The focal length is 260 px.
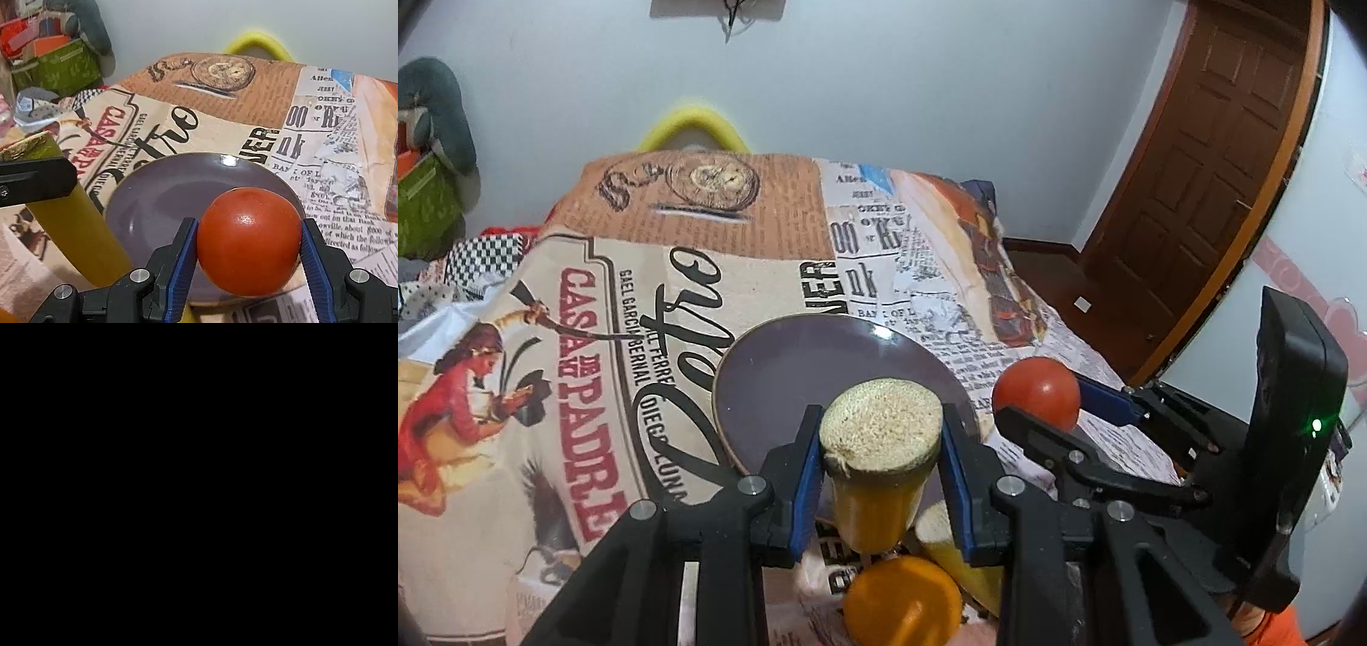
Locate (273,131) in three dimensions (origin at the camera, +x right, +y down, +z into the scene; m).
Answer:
(0.111, -0.046, 0.384)

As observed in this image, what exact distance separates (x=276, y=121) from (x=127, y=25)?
4.262ft

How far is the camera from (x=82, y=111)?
0.423 metres

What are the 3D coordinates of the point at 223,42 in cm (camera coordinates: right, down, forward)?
(10.6, -58.9, 122.1)

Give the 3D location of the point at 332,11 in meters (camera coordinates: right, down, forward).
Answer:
(0.557, -0.672, 0.922)

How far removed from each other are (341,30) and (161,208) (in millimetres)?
1145

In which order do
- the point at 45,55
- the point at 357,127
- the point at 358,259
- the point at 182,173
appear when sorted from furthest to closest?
the point at 45,55 > the point at 357,127 > the point at 182,173 > the point at 358,259

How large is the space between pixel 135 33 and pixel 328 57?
3.396ft

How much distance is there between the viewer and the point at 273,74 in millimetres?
496

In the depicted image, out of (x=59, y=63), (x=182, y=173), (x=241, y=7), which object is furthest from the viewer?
(x=59, y=63)

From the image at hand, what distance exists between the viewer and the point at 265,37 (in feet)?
3.634

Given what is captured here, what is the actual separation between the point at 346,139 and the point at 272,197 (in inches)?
11.06

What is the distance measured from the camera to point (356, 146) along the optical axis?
12.16 inches

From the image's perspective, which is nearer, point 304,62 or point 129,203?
point 129,203

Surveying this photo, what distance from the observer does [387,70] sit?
0.961m

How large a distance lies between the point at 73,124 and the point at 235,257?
15.45 inches

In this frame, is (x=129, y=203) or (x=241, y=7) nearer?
(x=129, y=203)

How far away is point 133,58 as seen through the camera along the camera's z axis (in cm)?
146.3

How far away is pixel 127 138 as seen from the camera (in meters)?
0.401

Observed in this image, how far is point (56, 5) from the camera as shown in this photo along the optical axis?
4.009ft

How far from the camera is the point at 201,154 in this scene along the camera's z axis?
12.68 inches

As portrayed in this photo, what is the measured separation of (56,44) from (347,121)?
148.4cm

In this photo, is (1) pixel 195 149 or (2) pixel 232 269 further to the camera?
(1) pixel 195 149
